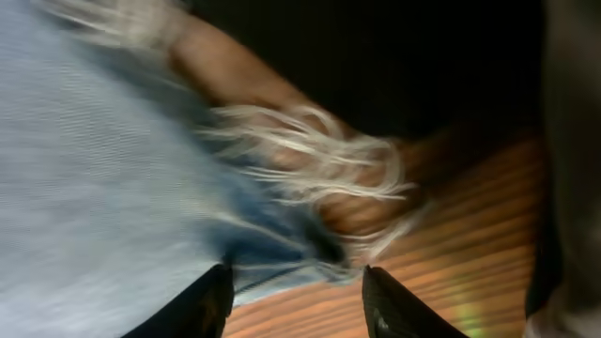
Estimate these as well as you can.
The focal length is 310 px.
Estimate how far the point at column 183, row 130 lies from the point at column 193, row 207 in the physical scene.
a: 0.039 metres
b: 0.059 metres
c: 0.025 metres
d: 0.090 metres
c
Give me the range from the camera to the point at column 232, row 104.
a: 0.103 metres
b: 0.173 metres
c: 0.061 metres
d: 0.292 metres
c
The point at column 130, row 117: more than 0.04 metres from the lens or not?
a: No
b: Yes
b
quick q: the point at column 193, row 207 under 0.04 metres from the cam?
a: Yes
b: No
b
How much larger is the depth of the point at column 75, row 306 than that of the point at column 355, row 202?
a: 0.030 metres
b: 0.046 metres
b
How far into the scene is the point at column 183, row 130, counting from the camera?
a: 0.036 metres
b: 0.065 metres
b
